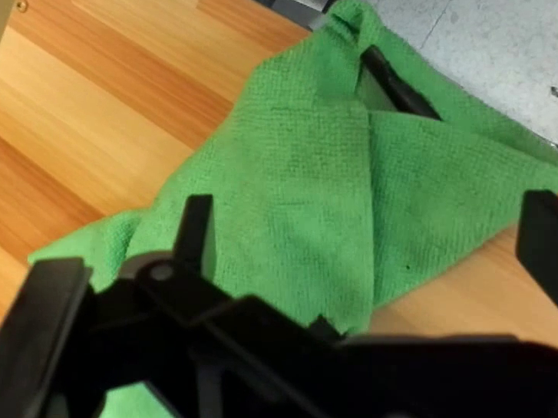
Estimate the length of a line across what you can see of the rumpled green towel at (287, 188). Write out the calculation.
Actual span ≈ 10.5 cm
Opposite edges: (229, 115), (381, 306)
Span in pixels = √((381 - 229)² + (306 - 115)²) = 244 px
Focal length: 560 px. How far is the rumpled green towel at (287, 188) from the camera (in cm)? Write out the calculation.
Depth = focal length · actual span / span in pixels = 560 · 10.5 / 244 = 24.1 cm
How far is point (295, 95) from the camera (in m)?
0.231
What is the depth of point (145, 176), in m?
0.289
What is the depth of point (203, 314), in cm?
9.5
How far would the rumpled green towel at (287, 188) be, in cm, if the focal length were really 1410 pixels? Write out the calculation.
Depth = focal length · actual span / span in pixels = 1410 · 10.5 / 244 = 60.7 cm
